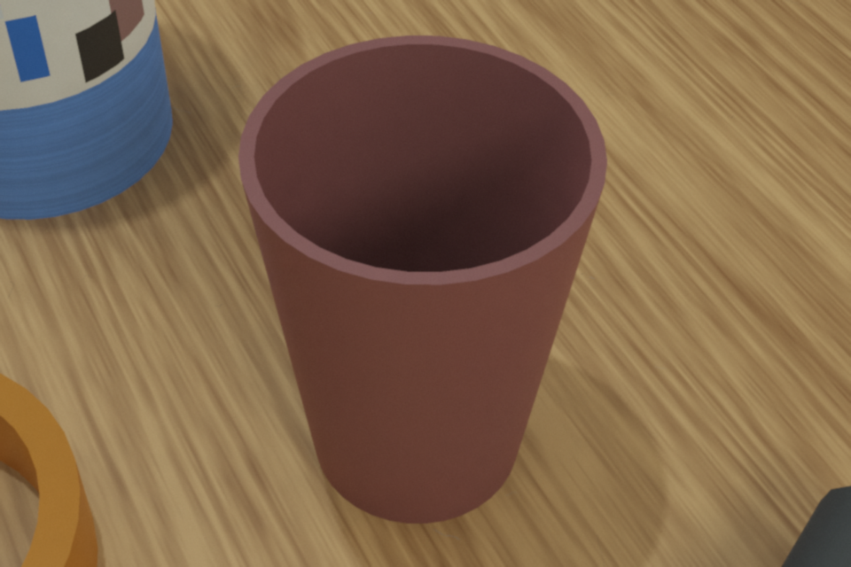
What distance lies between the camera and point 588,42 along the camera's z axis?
0.438 metres

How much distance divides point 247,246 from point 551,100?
0.412 ft

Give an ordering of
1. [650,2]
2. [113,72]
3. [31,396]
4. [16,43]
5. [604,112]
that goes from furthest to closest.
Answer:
[650,2] > [604,112] > [113,72] > [16,43] > [31,396]

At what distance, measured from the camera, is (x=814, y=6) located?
0.453m

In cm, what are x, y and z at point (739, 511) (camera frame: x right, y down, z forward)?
(7.4, 5.4, 31.9)

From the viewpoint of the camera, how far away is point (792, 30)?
1.456 feet

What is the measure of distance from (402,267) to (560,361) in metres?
0.053

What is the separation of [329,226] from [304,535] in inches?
2.82

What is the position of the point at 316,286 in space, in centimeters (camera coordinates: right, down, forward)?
(-2.0, 0.1, 24.9)

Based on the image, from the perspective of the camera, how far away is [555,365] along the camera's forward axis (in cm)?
34.8

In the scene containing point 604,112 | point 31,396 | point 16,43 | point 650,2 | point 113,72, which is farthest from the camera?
point 650,2

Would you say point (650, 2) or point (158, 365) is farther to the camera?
point (650, 2)

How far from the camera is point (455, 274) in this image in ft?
0.787

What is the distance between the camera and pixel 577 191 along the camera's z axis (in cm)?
27.1

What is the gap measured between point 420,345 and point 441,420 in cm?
2.9

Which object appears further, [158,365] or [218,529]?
[158,365]

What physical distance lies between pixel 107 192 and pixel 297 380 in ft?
0.379

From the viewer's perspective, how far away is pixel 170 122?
404 millimetres

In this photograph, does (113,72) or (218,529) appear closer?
(218,529)

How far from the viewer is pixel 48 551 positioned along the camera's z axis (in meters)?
0.281

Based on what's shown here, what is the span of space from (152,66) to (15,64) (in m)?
0.046

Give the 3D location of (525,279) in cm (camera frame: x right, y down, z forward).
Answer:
(1.8, -0.1, 24.6)

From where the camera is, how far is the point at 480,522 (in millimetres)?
316
